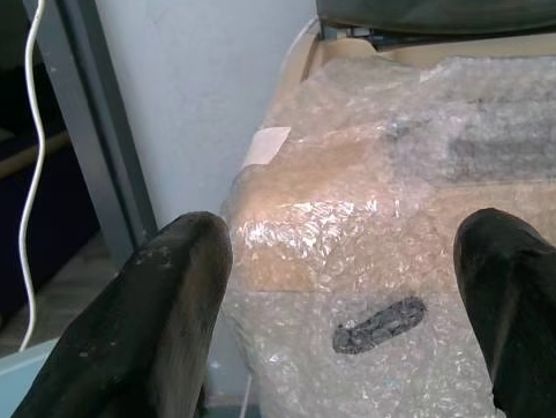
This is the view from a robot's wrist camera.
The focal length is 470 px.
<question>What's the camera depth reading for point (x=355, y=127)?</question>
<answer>Its depth is about 286 mm.</answer>
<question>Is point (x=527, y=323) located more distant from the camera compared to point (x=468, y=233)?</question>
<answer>no</answer>
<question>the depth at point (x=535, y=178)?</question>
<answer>Approximately 235 mm.</answer>
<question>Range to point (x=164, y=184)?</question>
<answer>Depth: 853 mm.</answer>
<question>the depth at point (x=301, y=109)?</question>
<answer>Depth: 318 mm.</answer>
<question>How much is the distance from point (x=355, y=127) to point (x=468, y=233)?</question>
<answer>About 199 mm, straight-line.</answer>
